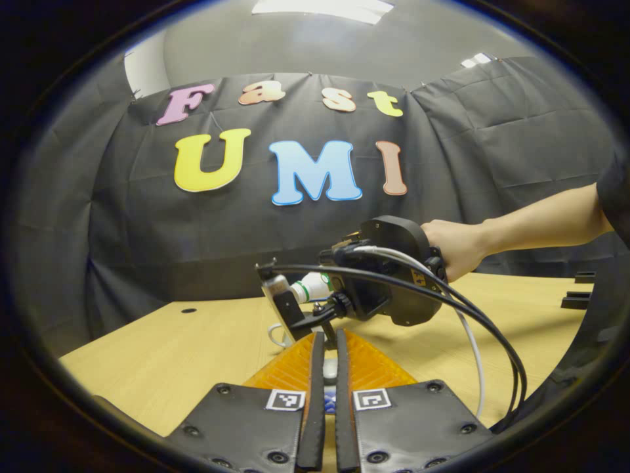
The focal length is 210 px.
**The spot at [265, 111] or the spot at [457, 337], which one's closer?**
The spot at [457, 337]

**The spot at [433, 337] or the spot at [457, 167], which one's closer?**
The spot at [433, 337]

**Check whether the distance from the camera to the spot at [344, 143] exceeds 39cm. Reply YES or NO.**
YES

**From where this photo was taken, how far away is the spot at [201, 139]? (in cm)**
79.5cm

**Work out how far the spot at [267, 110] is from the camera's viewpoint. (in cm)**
88.0cm

